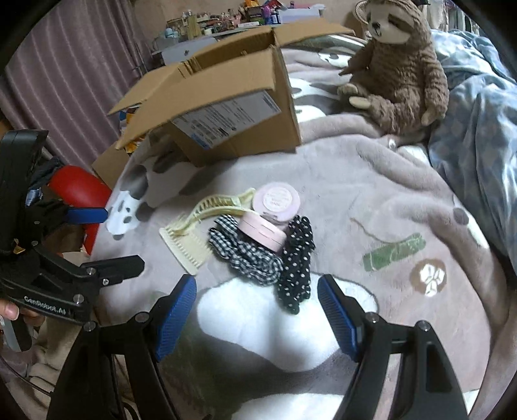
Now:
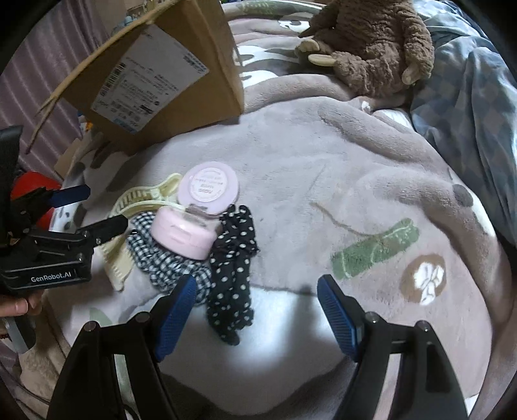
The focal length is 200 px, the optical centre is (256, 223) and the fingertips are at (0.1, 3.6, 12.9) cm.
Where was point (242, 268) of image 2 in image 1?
[306, 257]
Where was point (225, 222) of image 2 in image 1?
[294, 226]
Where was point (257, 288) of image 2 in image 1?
[313, 274]
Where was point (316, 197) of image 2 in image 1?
[353, 214]
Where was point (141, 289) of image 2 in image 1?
[217, 274]
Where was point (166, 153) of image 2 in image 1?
[238, 171]
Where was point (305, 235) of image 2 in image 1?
[346, 240]
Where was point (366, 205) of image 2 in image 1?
[388, 221]
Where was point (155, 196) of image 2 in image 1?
[236, 203]
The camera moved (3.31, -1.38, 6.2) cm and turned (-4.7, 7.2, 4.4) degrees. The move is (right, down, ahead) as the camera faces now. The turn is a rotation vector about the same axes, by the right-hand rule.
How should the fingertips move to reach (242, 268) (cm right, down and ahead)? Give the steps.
Same point in image 1: (306, 257)
Lens distortion: small
Without the rotation = (306, 257) rotated by (4.7, -7.2, -4.4) degrees = (281, 237)
Disparity in x = 281 - 242 = 39 px
Pixels from centre = 281 - 256 = 25 px
Depth = (focal length × move right - pixels from centre × move ahead) / disparity = (200 × 3.31 - 25 × 6.2) / 39 = (662 - 155) / 39 = 507 / 39 = 13.0 cm
Right of the camera = (x - centre x) × depth / focal length = (242 - 256) × 13.0 / 200 = -0.9 cm
Down from the camera = (y - centre y) × depth / focal length = (268 - 223) × 13.0 / 200 = 2.9 cm
From the fingertips = (right, down, depth) - fingertips = (-0.9, 2.9, 13.0) - (0.1, 3.6, 12.9) = (-1.0, -0.7, 0.1) cm
Between the fingers? yes
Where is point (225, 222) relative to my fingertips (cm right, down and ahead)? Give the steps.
Same point in image 1: (294, 226)
Lens distortion: small
Without the rotation = (294, 226) rotated by (4.7, -7.2, -4.4) degrees = (268, 208)
Disparity in x = 268 - 225 = 43 px
Pixels from centre = 268 - 256 = 12 px
Depth = (focal length × move right - pixels from centre × move ahead) / disparity = (200 × 3.31 - 12 × 6.2) / 43 = (662 - 74.4) / 43 = 587.6 / 43 = 13.7 cm
Right of the camera = (x - centre x) × depth / focal length = (225 - 256) × 13.7 / 200 = -2.1 cm
Down from the camera = (y - centre y) × depth / focal length = (222 - 223) × 13.7 / 200 = -0.1 cm
From the fingertips = (right, down, depth) - fingertips = (-2.1, -0.1, 13.7) - (0.1, 3.6, 12.9) = (-2.2, -3.7, 0.8) cm
Between the fingers? no
